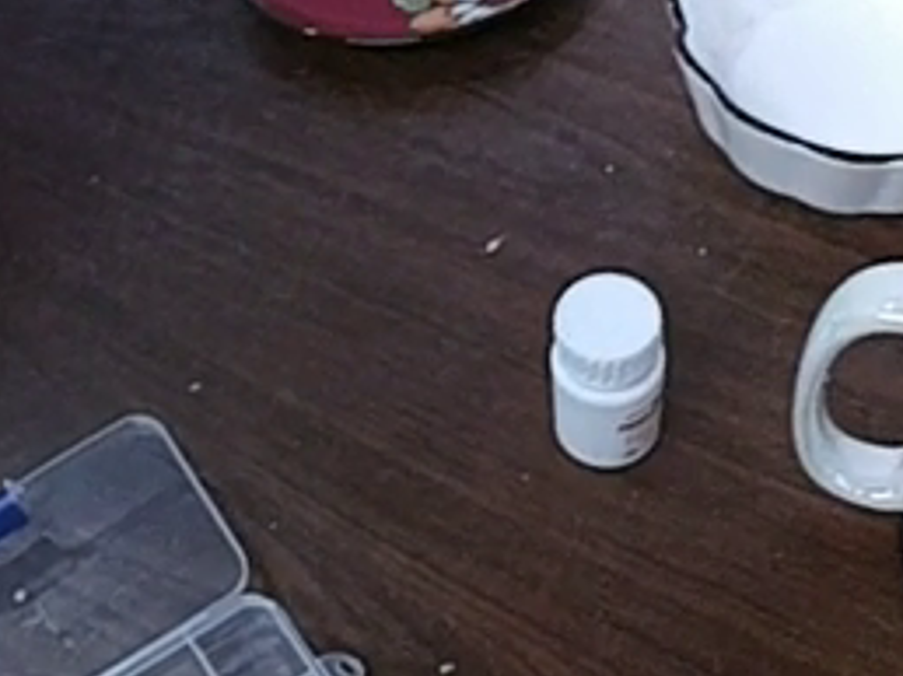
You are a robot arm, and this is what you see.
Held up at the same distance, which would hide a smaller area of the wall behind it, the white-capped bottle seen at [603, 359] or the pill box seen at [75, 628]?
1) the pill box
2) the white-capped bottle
2) the white-capped bottle

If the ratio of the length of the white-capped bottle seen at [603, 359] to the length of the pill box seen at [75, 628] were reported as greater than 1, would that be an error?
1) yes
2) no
1) yes

